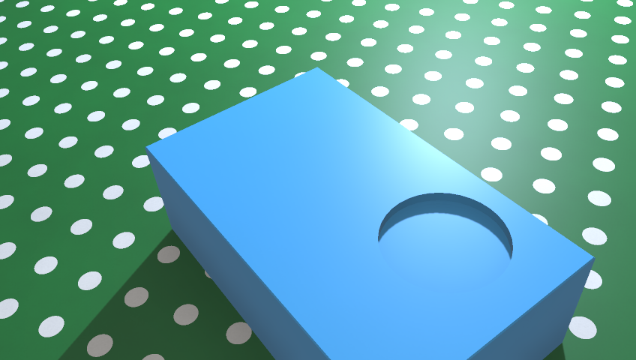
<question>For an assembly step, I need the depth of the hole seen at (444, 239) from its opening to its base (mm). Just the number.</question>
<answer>5</answer>
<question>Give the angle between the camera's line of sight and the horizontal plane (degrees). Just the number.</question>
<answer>43</answer>
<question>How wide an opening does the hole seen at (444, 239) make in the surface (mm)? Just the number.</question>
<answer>51</answer>
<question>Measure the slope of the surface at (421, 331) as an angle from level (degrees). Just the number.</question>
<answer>0</answer>
